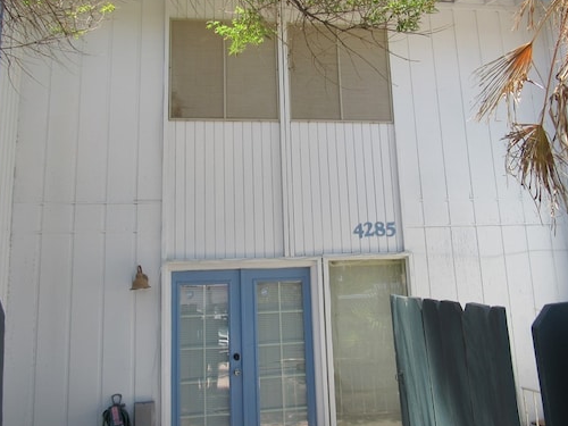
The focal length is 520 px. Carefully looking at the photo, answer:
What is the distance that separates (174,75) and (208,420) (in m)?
4.37

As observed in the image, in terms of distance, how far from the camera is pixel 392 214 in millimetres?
6820

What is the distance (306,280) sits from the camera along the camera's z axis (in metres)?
6.62

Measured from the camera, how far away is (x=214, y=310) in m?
6.44

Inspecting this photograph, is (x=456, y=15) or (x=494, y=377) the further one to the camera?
(x=456, y=15)

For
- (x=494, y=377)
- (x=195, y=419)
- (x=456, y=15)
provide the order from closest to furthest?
(x=494, y=377)
(x=195, y=419)
(x=456, y=15)

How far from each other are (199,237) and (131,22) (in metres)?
3.04

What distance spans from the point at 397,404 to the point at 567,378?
5439 mm

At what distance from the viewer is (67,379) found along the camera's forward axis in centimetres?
597

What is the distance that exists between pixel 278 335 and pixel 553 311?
524 centimetres

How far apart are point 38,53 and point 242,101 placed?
8.51ft

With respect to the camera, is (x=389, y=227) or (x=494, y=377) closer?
(x=494, y=377)

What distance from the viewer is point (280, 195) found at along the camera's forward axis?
6.65 meters

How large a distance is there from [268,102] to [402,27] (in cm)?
212

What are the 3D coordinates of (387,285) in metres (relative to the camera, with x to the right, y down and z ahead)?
(1.37, 0.95, 6.78)

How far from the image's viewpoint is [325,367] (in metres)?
6.32

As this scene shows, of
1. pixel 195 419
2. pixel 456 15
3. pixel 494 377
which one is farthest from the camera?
pixel 456 15

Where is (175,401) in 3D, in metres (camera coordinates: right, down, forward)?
(-1.27, 2.21, 6.14)

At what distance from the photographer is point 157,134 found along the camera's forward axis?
6.63m

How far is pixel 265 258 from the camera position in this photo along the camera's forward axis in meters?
6.43

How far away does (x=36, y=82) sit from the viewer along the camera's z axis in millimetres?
6564

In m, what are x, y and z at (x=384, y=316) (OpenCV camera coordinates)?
(1.31, 1.34, 6.70)
